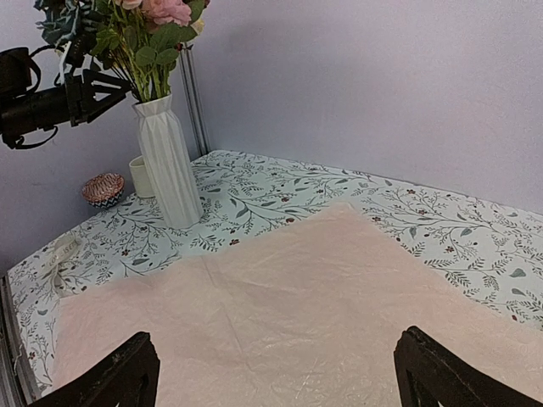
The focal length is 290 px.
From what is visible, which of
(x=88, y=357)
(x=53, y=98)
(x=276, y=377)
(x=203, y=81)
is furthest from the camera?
(x=203, y=81)

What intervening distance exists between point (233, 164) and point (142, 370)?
708 mm

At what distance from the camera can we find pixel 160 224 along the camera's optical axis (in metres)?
0.549

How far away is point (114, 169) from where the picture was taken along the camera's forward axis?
0.706 m

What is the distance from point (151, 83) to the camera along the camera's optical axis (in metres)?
0.420

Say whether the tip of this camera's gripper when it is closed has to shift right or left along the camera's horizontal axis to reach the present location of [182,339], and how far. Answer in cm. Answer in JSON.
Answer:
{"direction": "left", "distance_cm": 10.7}

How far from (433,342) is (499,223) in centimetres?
47.6

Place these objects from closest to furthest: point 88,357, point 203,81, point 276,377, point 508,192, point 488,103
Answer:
1. point 276,377
2. point 88,357
3. point 488,103
4. point 508,192
5. point 203,81

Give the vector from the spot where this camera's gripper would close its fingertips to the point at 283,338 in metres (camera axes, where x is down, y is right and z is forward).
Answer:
(0.099, 0.011, 0.202)

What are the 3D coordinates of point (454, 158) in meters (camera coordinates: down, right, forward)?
(-0.085, 0.349, 0.477)

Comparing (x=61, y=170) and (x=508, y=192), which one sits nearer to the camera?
(x=508, y=192)

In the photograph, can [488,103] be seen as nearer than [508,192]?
Yes

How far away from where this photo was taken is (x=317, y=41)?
534 millimetres

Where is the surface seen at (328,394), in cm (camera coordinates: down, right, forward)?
(18.3, 5.3, 23.0)

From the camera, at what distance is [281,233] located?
0.473 m

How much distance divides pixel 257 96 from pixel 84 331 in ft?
2.079

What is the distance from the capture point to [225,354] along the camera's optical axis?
28.3cm

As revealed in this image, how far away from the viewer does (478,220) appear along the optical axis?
41.9 cm

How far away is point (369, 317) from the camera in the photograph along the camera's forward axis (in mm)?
303

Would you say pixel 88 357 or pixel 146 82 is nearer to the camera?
pixel 88 357

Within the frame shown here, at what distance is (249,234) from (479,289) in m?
0.365

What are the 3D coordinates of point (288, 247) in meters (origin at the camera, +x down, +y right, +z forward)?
(0.069, 0.025, 0.440)

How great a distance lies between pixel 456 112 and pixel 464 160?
0.095 meters

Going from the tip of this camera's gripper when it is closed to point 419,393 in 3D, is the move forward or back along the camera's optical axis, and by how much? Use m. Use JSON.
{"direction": "back", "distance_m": 0.018}

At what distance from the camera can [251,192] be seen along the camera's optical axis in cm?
61.7

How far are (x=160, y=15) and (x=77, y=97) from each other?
0.165 meters

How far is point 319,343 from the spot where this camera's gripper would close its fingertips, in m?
0.221
